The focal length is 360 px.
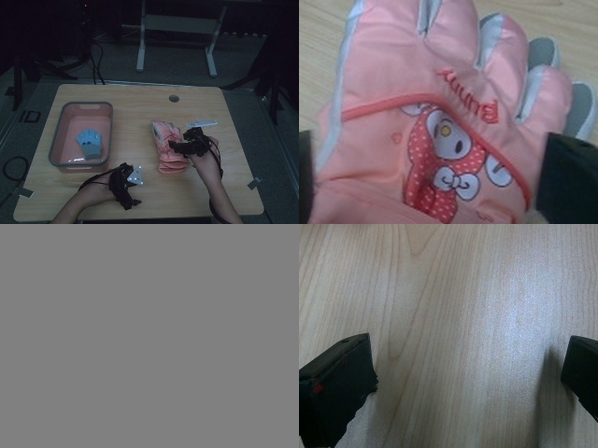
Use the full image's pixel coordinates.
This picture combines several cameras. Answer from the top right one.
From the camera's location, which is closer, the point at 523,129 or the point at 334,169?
the point at 334,169

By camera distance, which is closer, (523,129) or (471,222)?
(471,222)

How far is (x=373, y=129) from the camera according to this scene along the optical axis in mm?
127

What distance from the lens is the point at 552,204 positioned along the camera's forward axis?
91mm

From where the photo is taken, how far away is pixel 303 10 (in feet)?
0.93

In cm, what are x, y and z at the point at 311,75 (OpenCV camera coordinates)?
(-9.7, -2.6, 24.9)

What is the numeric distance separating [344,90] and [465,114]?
1.81 inches

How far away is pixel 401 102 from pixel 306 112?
129mm

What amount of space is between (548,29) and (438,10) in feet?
0.42

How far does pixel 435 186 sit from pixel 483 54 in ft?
0.22

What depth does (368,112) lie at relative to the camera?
0.423 ft

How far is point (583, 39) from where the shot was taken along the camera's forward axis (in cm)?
25.9

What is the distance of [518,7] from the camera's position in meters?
0.28

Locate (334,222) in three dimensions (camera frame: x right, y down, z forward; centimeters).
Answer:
(-3.3, 3.2, 9.9)

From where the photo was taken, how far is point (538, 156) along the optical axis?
5.89 inches

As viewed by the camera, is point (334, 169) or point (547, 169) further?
point (334, 169)

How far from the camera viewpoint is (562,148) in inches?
3.51
